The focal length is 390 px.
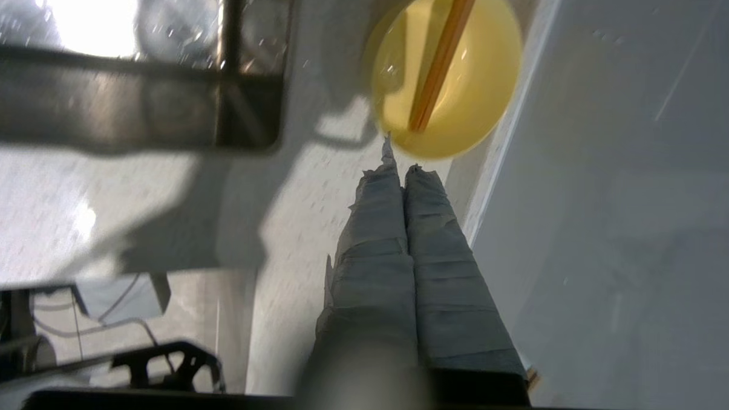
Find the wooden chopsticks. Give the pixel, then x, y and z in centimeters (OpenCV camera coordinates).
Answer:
[441, 51], at (5.5, -10.9, 27.7)

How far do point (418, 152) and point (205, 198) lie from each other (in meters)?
0.166

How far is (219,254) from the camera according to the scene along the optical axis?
318 millimetres

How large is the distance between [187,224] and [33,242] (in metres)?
0.094

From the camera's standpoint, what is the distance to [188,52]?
254 millimetres

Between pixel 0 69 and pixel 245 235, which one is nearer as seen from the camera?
pixel 0 69

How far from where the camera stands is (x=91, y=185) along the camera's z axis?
0.256 m

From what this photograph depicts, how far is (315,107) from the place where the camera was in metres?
0.296

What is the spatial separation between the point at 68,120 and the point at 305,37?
6.38 inches

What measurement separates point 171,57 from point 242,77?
0.045 metres

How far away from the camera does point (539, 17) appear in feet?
0.963

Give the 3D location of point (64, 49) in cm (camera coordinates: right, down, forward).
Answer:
(-18.1, -9.4, 23.1)

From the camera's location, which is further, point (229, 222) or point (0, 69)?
point (229, 222)

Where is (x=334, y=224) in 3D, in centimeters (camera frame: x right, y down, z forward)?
(-2.7, 1.8, 35.0)

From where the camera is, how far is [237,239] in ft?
1.043

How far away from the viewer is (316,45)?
275 mm

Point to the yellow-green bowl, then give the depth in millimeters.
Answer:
(457,106), 316 millimeters

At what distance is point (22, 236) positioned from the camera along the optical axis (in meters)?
0.247
